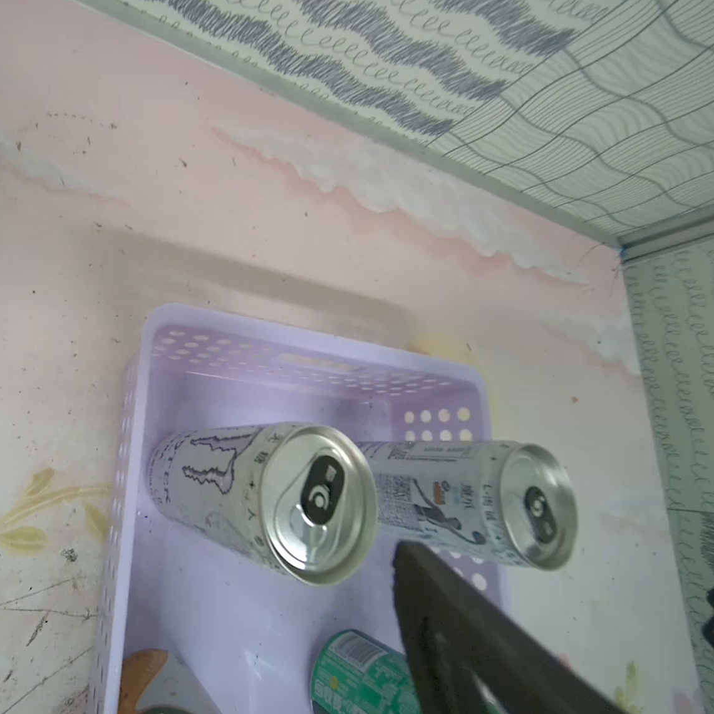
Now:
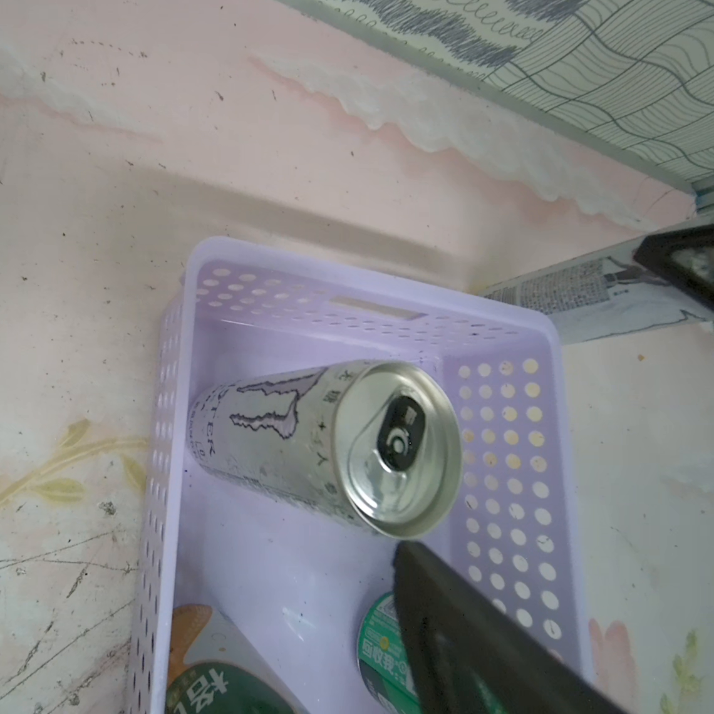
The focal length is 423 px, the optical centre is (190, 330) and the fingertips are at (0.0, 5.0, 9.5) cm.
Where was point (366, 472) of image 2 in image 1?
[290, 526]
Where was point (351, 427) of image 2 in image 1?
[277, 485]
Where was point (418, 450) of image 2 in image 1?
[337, 505]
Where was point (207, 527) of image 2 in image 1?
[166, 571]
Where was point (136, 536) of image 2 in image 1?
[96, 582]
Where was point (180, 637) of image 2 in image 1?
[133, 682]
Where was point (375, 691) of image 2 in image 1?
out of view
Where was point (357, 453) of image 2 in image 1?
[283, 508]
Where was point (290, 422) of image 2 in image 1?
[228, 478]
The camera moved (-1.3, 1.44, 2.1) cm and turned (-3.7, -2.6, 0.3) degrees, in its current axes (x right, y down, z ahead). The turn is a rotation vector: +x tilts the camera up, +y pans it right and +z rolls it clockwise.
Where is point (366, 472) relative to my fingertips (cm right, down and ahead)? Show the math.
Match in image 1: (290, 526)
Lens distortion: small
Corrected for the turn = (290, 526) rotated by (3.7, 2.6, -0.3) degrees = (308, 495)
Disparity in x = 308 − 366 = -58 px
Pixels from centre = 308 − 190 = 118 px
Depth = (focal length × move right − pixels from centre × move ahead) ÷ disparity = (423 × (-1.3) − 118 × 2.1) ÷ (-58) = (-549.9 − 247.8) ÷ (-58) = -797.7 ÷ (-58) = 13.8 cm
Right of the camera ≈ 5.8 cm
Down from the camera ≈ 4.3 cm
Offset = (right, down, depth) − fingertips = (5.8, 4.3, 13.8) − (0.0, 5.0, 9.5) = (5.8, -0.7, 4.3) cm
Between the fingers? no
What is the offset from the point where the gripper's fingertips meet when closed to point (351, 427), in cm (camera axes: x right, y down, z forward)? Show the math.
Match in image 1: (277, 485)
Lens distortion: small
Corrected for the turn = (277, 485) rotated by (3.7, 2.6, -0.3) degrees = (296, 456)
Disparity in x = 296 − 351 = -55 px
Pixels from centre = 296 − 190 = 106 px
Depth = (focal length × move right − pixels from centre × move ahead) ÷ disparity = (423 × (-1.3) − 106 × 2.1) ÷ (-55) = (-549.9 − 222.6) ÷ (-55) = -772.5 ÷ (-55) = 14.0 cm
Right of the camera ≈ 5.4 cm
Down from the camera ≈ 3.0 cm
Offset = (right, down, depth) − fingertips = (5.4, 3.0, 14.0) − (0.0, 5.0, 9.5) = (5.4, -2.0, 4.5) cm
Between the fingers? no
